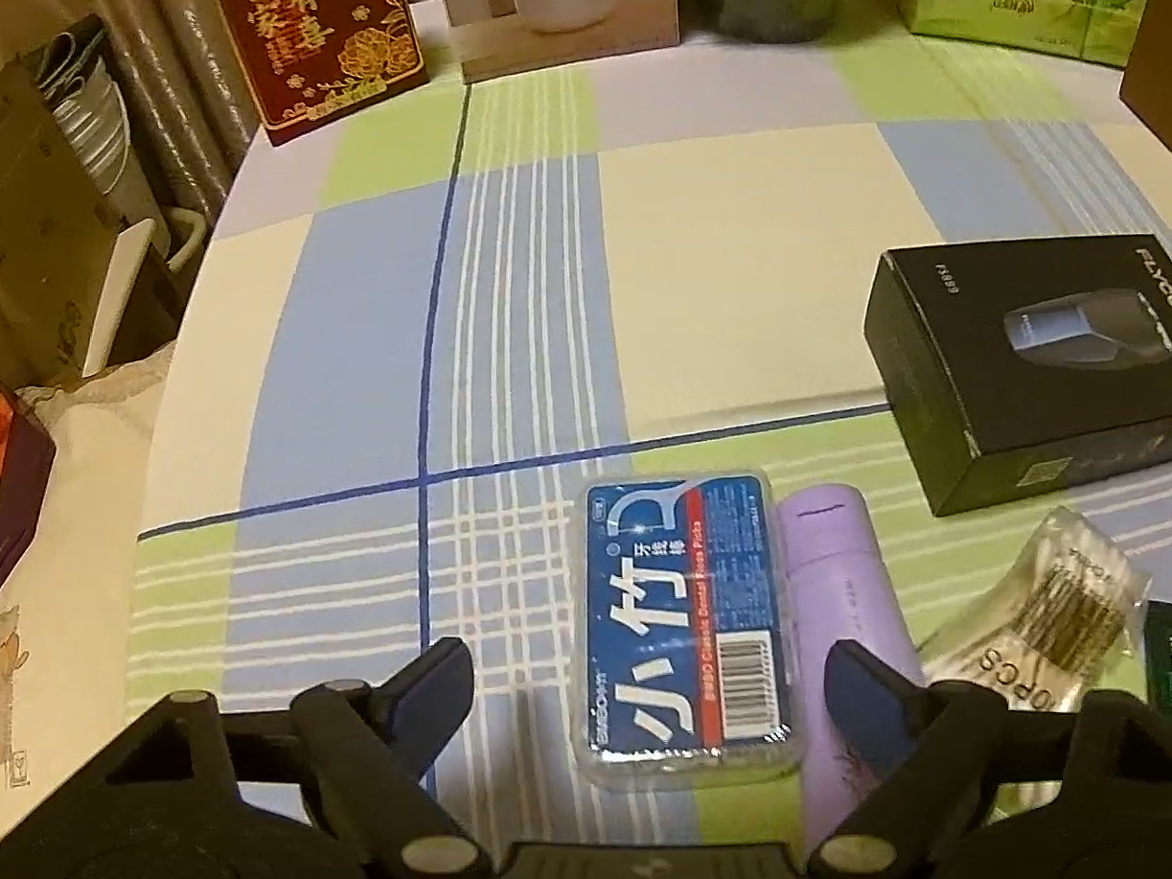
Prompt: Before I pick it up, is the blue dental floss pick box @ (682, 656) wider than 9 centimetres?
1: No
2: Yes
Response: 1

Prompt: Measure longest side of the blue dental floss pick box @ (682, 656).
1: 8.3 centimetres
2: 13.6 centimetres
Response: 1

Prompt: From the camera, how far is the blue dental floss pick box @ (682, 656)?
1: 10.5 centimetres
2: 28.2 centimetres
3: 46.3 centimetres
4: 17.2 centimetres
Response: 4

